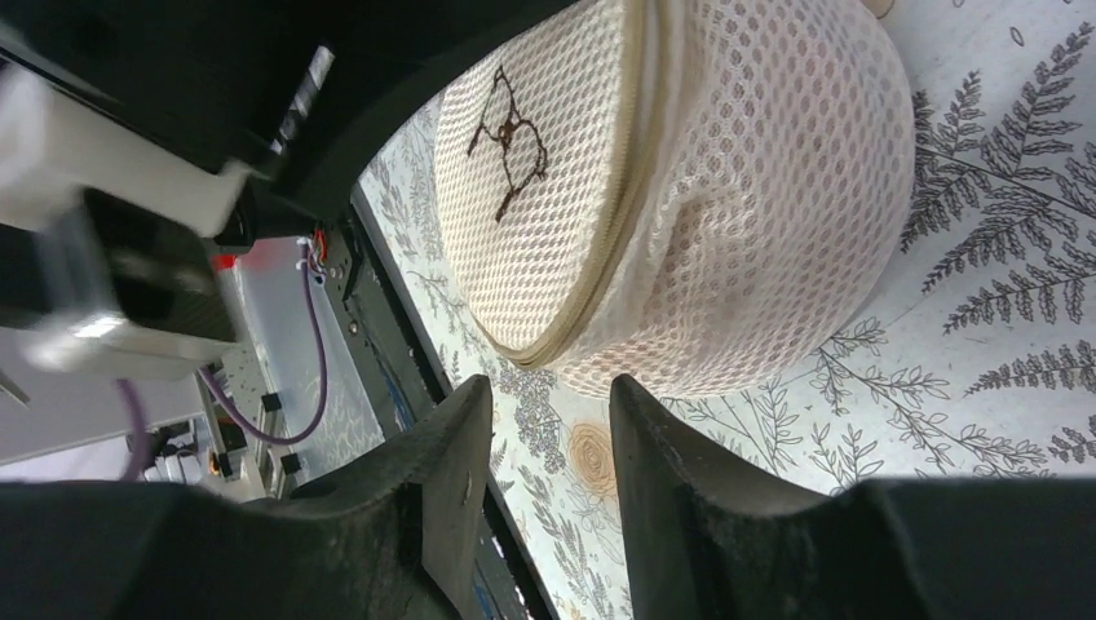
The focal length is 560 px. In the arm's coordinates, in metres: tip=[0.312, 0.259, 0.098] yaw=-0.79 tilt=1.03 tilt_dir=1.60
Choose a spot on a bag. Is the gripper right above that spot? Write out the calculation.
Bag: at (675, 147)
Where the gripper would land: (747, 325)
Gap right in the image ≈ 0.023 m (measured in the arm's xy plane; from this camera angle, the point appears left of the landing spot)
Gap up in the image ≈ 0.060 m
Image right, in the arm's axes = (cos(yaw), sin(yaw)) = (cos(-0.79), sin(-0.79)) = (0.704, -0.710)
Image up, in the arm's axes = (-sin(yaw), cos(yaw)) = (0.710, 0.704)
Move = gap right × image right + gap up × image up = 0.023 × (0.704, -0.710) + 0.060 × (0.710, 0.704) = (0.059, 0.026) m
Target = tip + move = (0.312, 0.259) + (0.059, 0.026) = (0.371, 0.285) m
Length of the move = √(0.059² + 0.026²) = 0.064 m
Lined up (within 0.02 m)? 0.064 ≥ 0.02, so no
